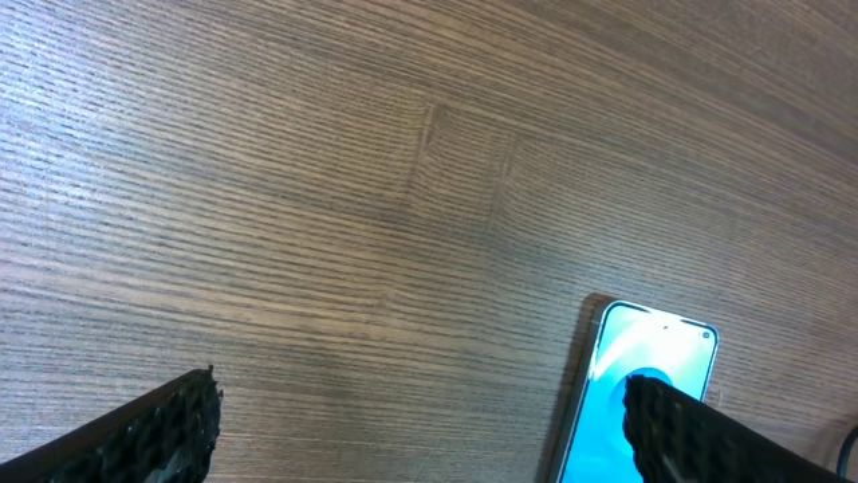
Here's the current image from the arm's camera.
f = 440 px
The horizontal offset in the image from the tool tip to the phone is 0.101m to the right.
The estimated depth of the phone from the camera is 0.199m.
